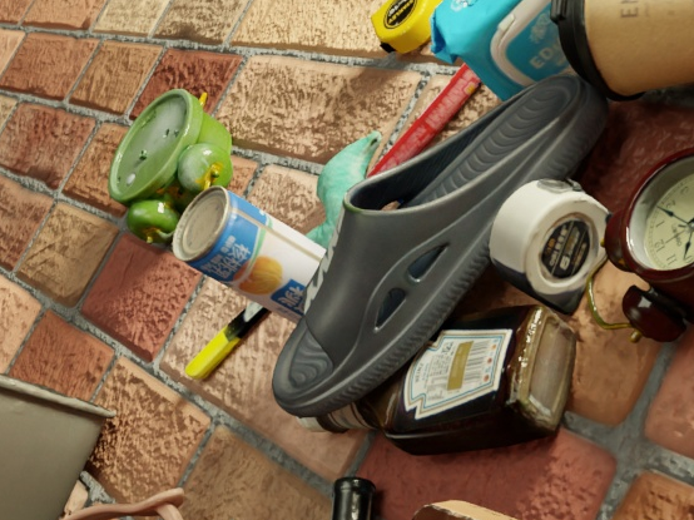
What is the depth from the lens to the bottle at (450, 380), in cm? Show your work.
Edge pixels: (302, 421), (574, 366)
Actual span across the line of sight ≈ 16.2 cm
Span in pixels = √((574 − 302)² + (421 − 366)²) = 278 px
Focal length ≈ 1150 px
Distance = focal length × actual span ÷ span in pixels = 1150 × 16.2 ÷ 278 = 67.0 cm
